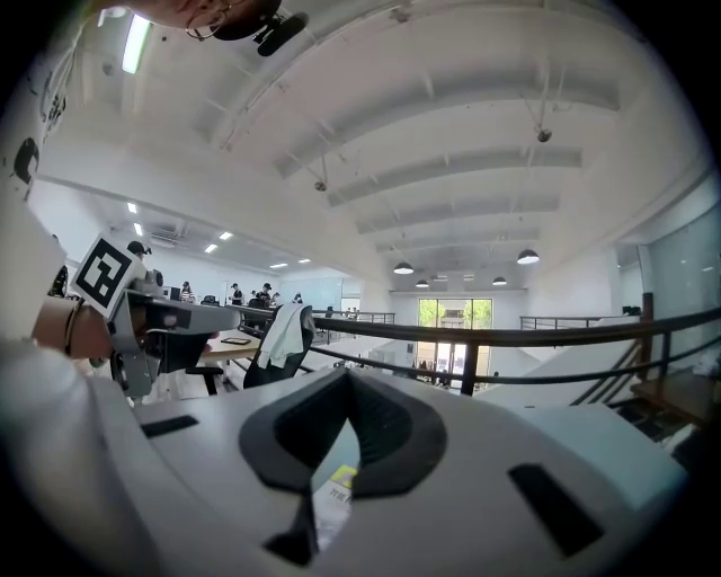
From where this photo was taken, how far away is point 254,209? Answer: I'd say 251.1 centimeters.
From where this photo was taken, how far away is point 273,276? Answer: I'd say 551.5 centimeters.
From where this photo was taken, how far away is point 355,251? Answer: I'd say 504.1 centimeters.
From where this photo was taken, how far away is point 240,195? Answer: I'd say 228.1 centimeters.
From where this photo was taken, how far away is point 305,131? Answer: I'd say 202.0 centimeters.
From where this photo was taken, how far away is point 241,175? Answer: I'd say 223.5 centimeters.
